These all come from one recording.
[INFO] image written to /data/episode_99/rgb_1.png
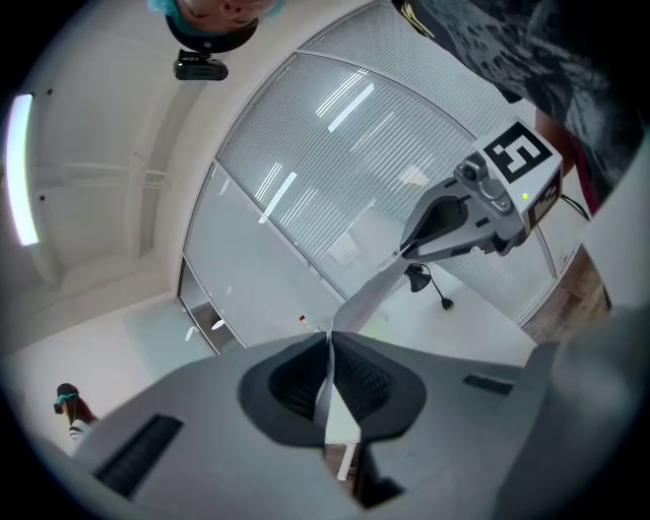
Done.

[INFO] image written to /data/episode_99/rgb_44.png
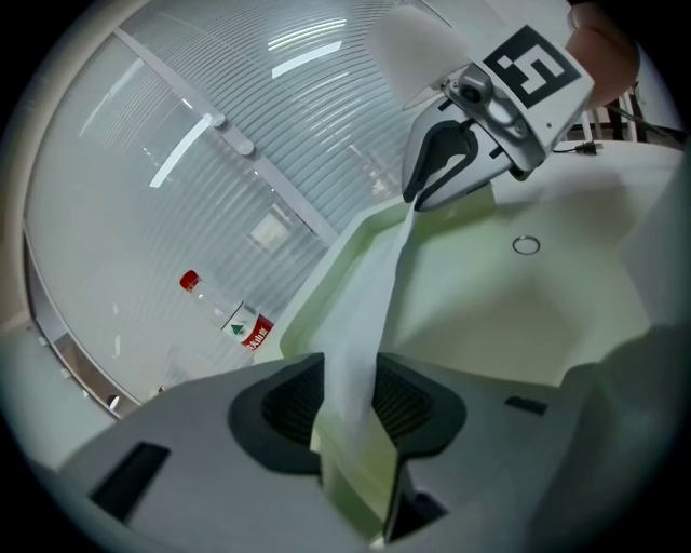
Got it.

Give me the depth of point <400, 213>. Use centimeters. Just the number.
24.4
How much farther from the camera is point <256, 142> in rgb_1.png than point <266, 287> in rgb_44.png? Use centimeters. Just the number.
43.1
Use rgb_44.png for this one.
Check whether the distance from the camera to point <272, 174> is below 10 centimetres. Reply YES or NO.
NO
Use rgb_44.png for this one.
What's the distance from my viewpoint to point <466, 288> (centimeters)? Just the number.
12.9
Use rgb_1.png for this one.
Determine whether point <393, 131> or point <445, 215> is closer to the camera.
point <445, 215>
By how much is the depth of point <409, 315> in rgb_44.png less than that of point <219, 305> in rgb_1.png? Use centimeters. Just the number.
104.3
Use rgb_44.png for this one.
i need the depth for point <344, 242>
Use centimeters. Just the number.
25.7
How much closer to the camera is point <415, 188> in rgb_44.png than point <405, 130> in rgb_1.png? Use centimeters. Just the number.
39.3
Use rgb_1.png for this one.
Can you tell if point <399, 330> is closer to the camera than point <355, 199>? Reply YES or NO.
YES
